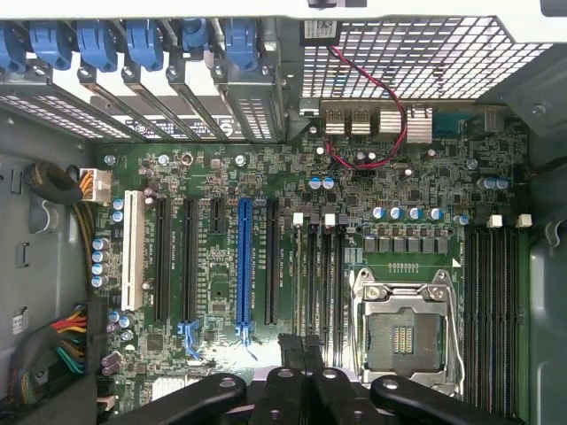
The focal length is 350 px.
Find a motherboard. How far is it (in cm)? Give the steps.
Pixel: (254, 243)
Endpoints: (100, 271), (467, 262)
Apparent size = √((467 − 100)² + (271 − 262)²) = 367 px
Real size ≈ 27.1 cm
Distance from the camera = focal length × real size ÷ apparent size = 350 × 27.1 ÷ 367 = 25.8 cm
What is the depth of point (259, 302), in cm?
25.7
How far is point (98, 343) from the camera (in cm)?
24.7
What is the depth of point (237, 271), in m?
0.251
